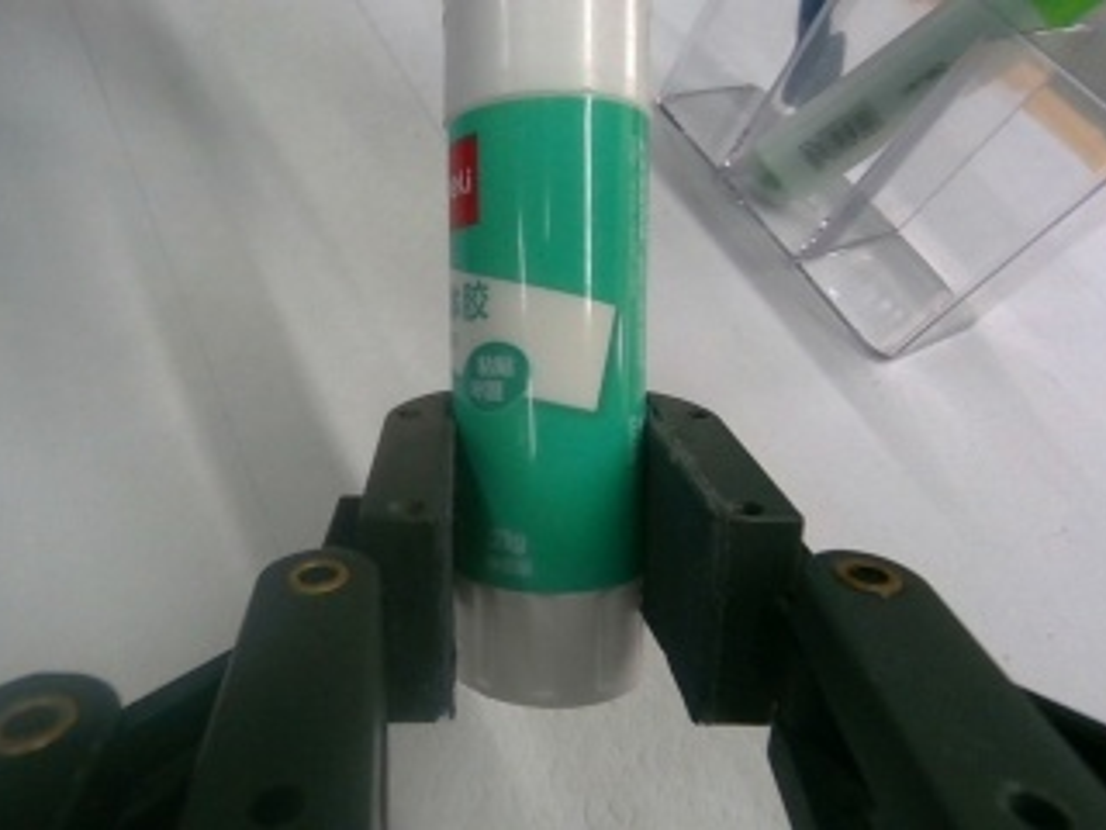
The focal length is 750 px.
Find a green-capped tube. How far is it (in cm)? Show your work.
Position in the image: (544, 60)
Edges: (454, 352), (641, 352)
Size in the image = 641 - 454 = 187 px
Physical size ≈ 2.3 cm
Distance from the camera = focal length * physical size / size in the image = 750 * 2.3 / 187 = 9.2 cm
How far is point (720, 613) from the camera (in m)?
0.075
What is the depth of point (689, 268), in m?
0.232
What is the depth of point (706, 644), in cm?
7.7
